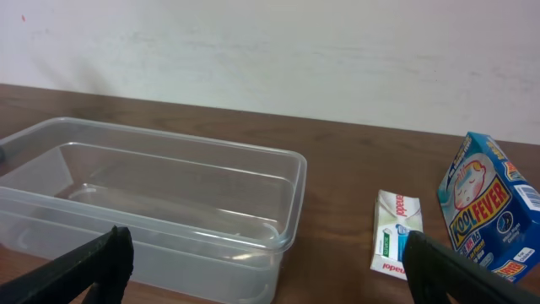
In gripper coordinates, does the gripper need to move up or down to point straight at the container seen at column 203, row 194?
down
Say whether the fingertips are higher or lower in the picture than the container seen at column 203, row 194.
lower
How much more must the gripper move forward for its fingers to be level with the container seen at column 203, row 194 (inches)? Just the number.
8.7
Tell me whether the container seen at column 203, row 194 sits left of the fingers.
yes
